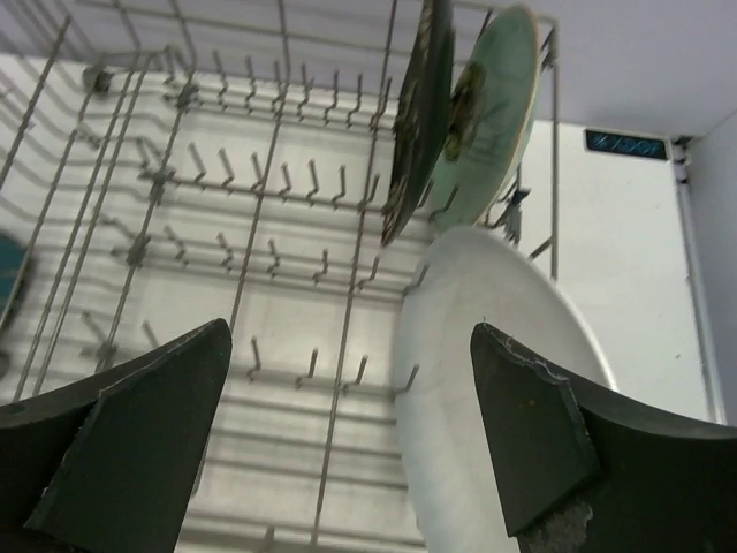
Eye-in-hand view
Can you measure the surface at (347, 485) to the surface at (156, 133)? Report lengths in millimetres. Tell me briefly. Close to 422 mm.
When you look at this picture and think about how far things are from the camera, which would you say is nearer, the surface at (156, 133) or the surface at (457, 490)? Tell me briefly. The surface at (457, 490) is closer to the camera.
How far does the surface at (632, 228) lie from the point of view of this shot? Report lengths in millimetres. Tell me briefly. Close to 536 mm.
Estimate the real-world distance between the surface at (457, 490) and the surface at (632, 228). Report lengths in millimetres. Tell me briefly. Best guess: 404 mm.
